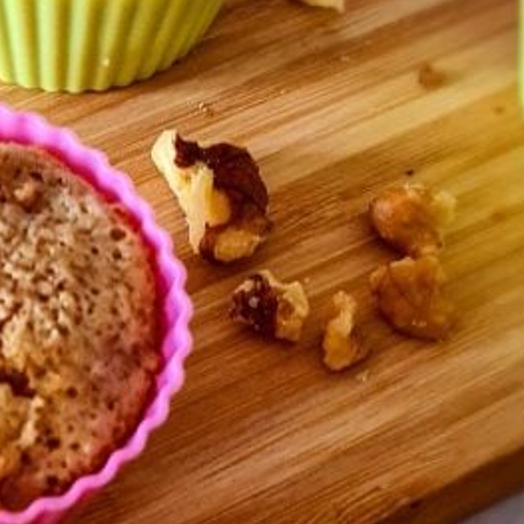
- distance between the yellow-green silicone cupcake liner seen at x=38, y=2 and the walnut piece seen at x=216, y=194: 3.8 centimetres
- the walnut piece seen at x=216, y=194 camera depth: 34.8 centimetres
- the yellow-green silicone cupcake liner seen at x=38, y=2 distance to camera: 35.5 centimetres
